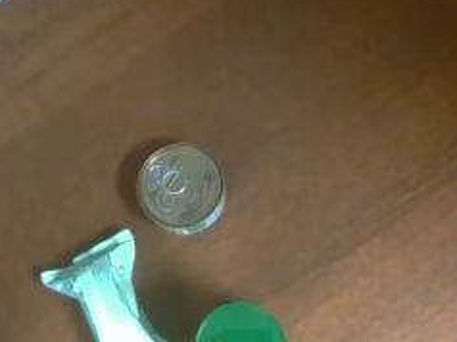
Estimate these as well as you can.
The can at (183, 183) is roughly 0.077 m across.
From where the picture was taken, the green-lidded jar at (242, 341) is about 0.435 m away.
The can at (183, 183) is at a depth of 0.539 m.
